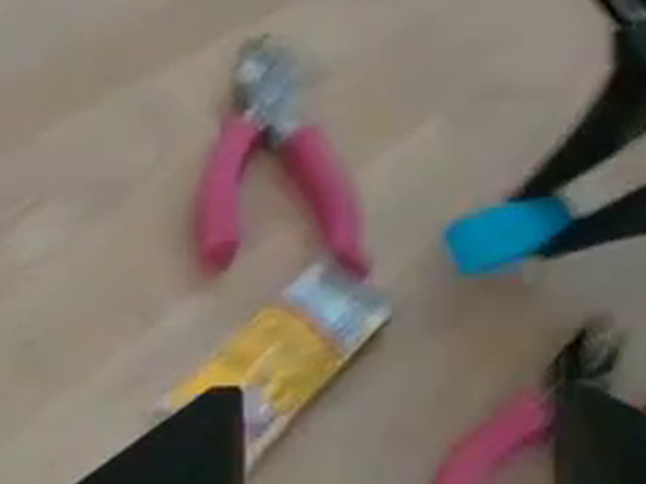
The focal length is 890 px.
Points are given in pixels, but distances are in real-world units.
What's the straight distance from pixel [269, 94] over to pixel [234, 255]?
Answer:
In the real scene, pixel [269, 94] and pixel [234, 255] are separated by 8.4 cm, point to point.
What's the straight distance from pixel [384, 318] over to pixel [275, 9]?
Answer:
In the real scene, pixel [384, 318] and pixel [275, 9] are separated by 19.3 cm, point to point.
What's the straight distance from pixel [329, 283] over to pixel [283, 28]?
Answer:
In the real scene, pixel [329, 283] and pixel [283, 28] are separated by 16.5 cm, point to point.
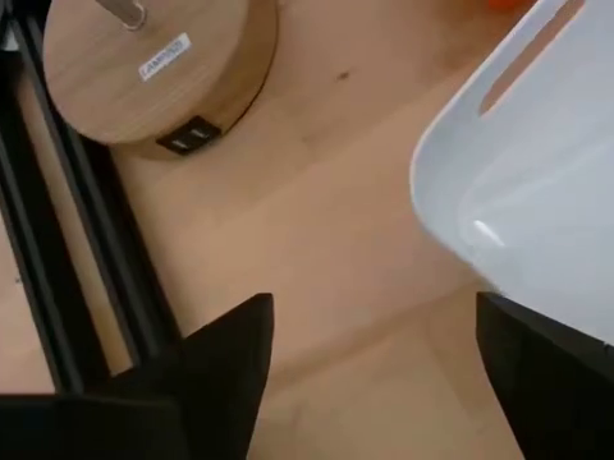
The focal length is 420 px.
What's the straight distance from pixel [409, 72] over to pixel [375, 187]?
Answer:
In the real scene, pixel [409, 72] and pixel [375, 187] are separated by 5.8 cm, point to point.
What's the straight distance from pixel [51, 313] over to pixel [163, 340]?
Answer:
In the real scene, pixel [51, 313] and pixel [163, 340] are separated by 8.7 cm, point to point.
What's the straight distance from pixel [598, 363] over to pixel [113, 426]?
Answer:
In the real scene, pixel [598, 363] and pixel [113, 426] are separated by 7.1 cm, point to point.
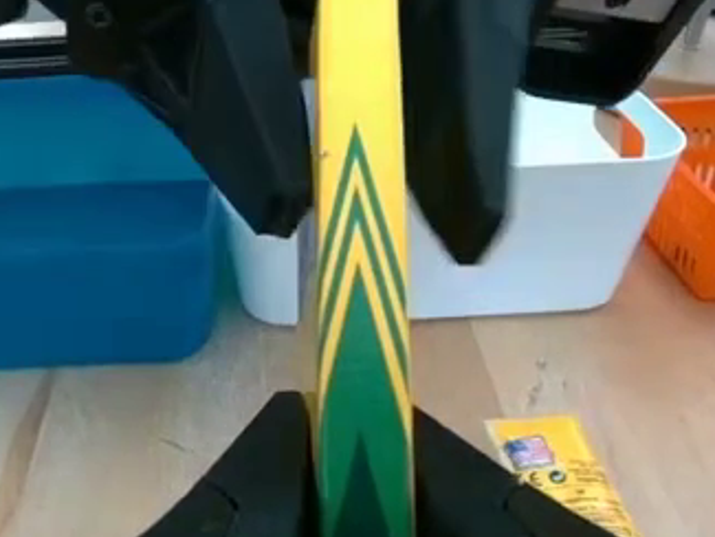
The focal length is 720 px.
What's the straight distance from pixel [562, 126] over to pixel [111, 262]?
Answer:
In the real scene, pixel [562, 126] and pixel [111, 262] are separated by 25.2 cm, point to point.
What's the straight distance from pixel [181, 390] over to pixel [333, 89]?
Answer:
In the real scene, pixel [181, 390] and pixel [333, 89] are separated by 22.9 cm, point to point.
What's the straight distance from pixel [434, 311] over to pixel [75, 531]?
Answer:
In the real scene, pixel [434, 311] and pixel [75, 531] are separated by 17.9 cm, point to point.
